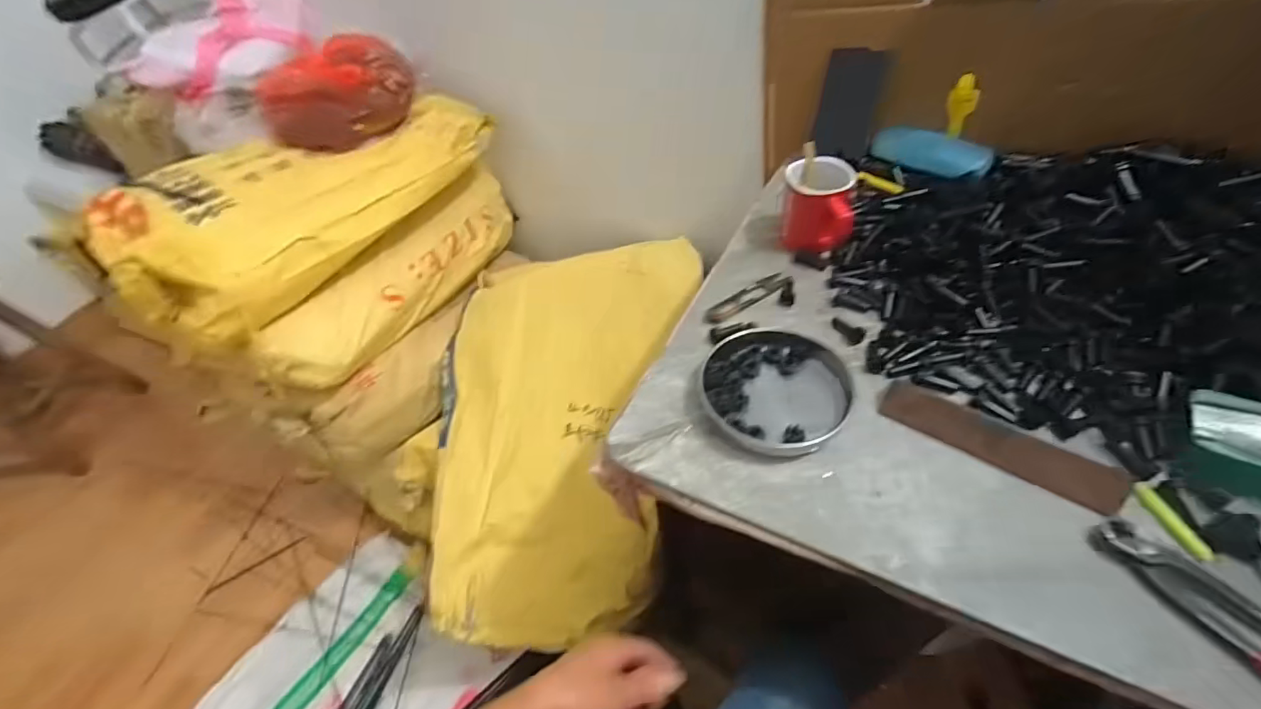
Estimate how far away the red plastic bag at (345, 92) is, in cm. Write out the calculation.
Opposite edges: (255, 91), (416, 91)
Real size ≈ 27.7 cm
Apparent size = 416 − 255 = 161 px
Focal length ≈ 540 px
Depth = focal length × real size / apparent size = 540 × 27.7 / 161 = 92.9 cm
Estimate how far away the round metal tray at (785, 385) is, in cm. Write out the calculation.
Opposite edges: (698, 392), (855, 392)
Real size ≈ 15.0 cm
Apparent size = 855 − 698 = 157 px
Depth = focal length × real size / apparent size = 540 × 15.0 / 157 = 51.6 cm
